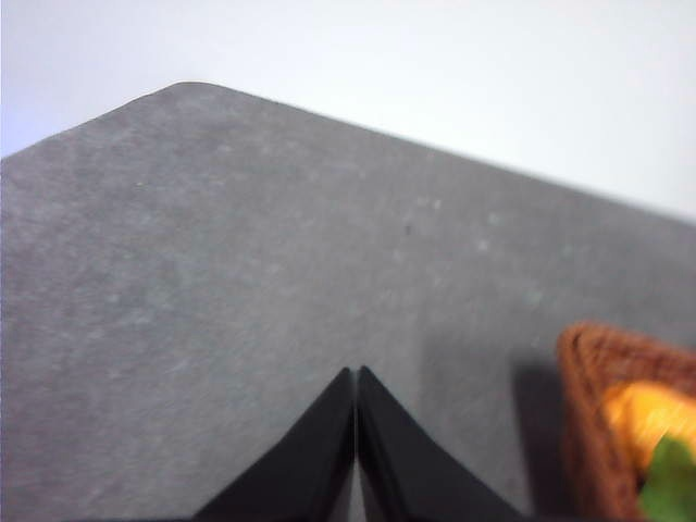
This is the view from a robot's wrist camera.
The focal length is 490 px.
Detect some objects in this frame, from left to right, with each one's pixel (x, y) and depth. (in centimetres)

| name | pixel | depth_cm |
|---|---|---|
| brown wicker basket | [593, 358] | 29.0 |
| green leaf | [668, 494] | 21.5 |

